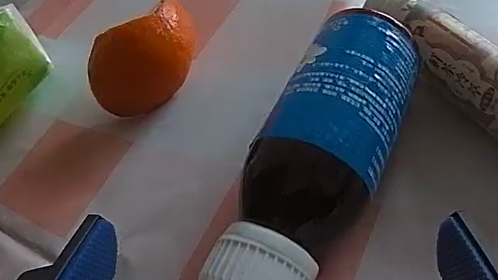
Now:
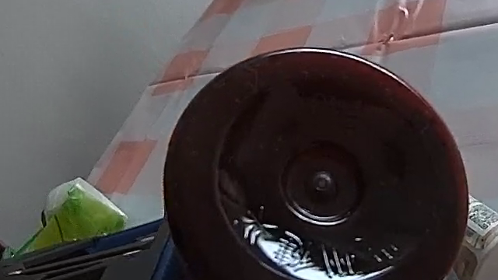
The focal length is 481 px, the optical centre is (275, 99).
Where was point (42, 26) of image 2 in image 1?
out of view
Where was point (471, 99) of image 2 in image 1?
[485, 16]
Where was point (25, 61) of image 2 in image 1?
out of view
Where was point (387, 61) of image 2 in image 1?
out of view
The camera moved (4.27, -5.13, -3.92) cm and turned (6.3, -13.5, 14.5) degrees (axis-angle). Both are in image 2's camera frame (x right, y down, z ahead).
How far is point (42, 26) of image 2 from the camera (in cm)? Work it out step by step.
Same point in image 1: out of view, so can't triangulate
Depth by eye ≈ 58.5 cm
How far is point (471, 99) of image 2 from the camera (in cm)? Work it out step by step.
Same point in image 1: (485, 16)
Lens distortion: too large to triangulate
Depth by eye ≈ 24.1 cm
